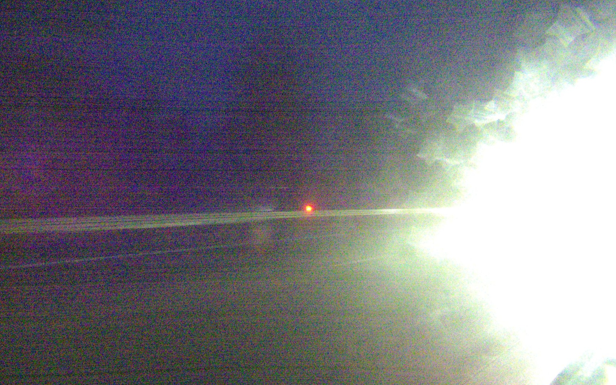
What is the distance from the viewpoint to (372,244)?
32.5ft

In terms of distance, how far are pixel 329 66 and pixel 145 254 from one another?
322 inches

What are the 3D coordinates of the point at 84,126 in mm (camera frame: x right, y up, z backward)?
(-9565, 2715, -14558)

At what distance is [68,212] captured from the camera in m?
10.3

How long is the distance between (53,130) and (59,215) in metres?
5.54

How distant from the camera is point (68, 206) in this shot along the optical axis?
405 inches

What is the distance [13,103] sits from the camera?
1293 cm

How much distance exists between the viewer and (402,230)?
1404cm

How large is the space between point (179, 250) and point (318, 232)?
17.8 ft

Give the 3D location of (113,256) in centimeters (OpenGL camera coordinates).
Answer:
(-445, -143, -781)

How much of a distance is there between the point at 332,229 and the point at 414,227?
4196 mm

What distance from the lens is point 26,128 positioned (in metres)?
13.3

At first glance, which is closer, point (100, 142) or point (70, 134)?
point (70, 134)

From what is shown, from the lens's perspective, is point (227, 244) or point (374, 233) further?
point (374, 233)

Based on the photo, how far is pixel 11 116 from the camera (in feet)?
41.6

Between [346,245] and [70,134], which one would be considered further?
[70,134]

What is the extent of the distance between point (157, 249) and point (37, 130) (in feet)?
30.5

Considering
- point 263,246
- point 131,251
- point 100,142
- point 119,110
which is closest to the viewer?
point 131,251

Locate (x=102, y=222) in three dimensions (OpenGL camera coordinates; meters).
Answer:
(-6.47, -0.92, -10.77)

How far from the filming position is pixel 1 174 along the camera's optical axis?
12858 millimetres

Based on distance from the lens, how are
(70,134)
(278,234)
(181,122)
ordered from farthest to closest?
(181,122) → (70,134) → (278,234)

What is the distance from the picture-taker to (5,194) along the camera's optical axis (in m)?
12.7

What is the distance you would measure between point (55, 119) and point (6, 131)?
5.92 feet
